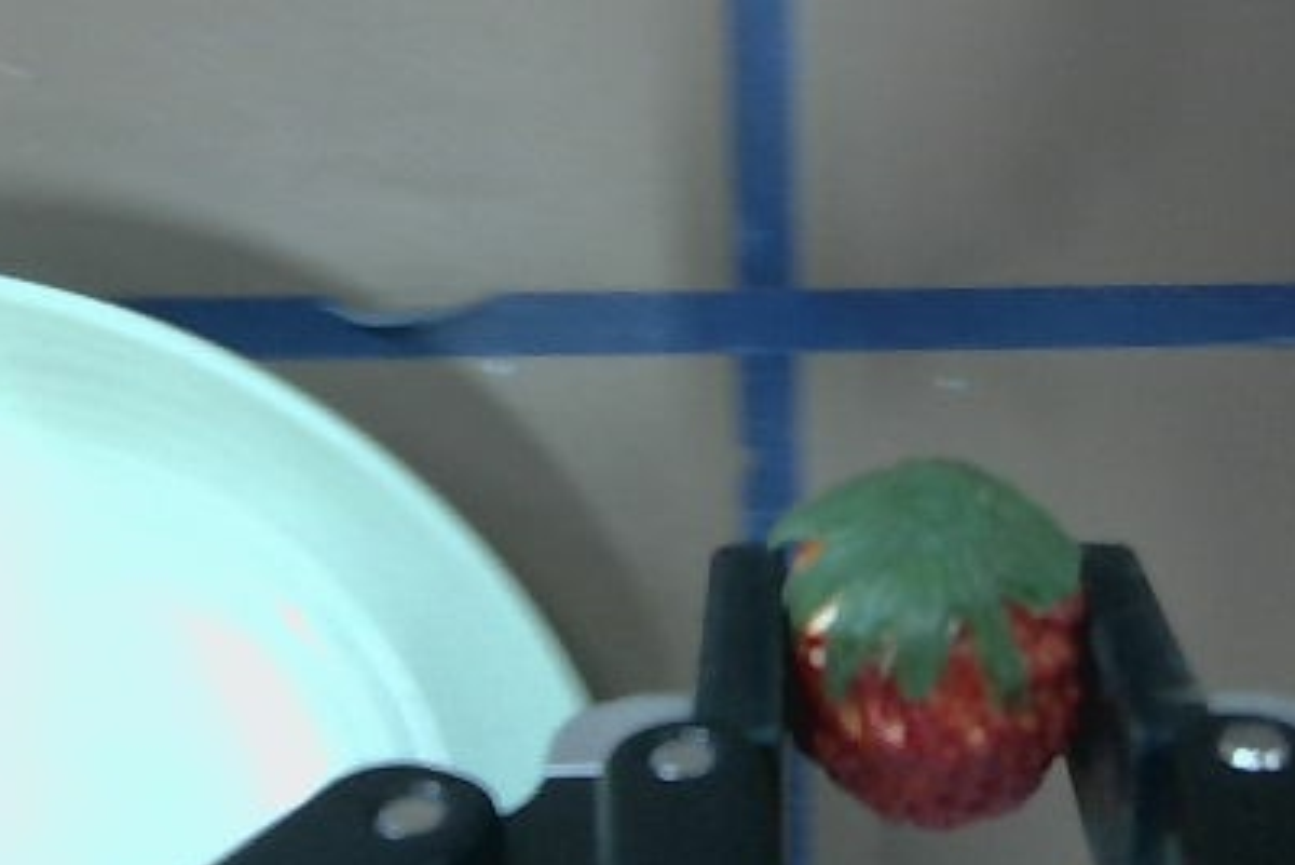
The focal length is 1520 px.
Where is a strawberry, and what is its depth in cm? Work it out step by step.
Pixel: (934, 581)
Opposite edges: (914, 460), (957, 824)
Size in pixels = sqrt((957 - 914)**2 + (824 - 460)**2) = 367 px
Real size ~ 3.3 cm
Depth = focal length * real size / size in pixels = 1520 * 3.3 / 367 = 13.7 cm
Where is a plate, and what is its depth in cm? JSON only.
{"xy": [98, 597], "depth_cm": 21.9}
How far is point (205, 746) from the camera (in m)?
0.225
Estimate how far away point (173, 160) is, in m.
0.214
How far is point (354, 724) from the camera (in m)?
0.224
